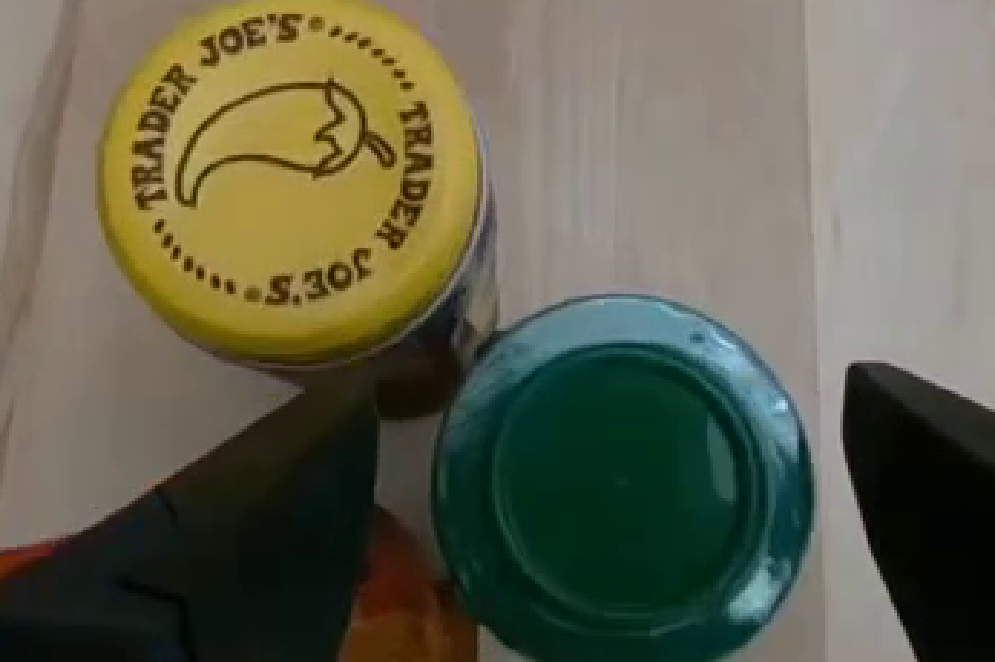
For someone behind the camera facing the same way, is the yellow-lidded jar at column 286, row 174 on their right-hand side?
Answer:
No.
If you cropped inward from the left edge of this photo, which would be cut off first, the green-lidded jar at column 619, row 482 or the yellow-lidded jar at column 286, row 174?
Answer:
The yellow-lidded jar.
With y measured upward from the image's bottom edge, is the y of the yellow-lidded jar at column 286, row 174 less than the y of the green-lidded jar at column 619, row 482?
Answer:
No.
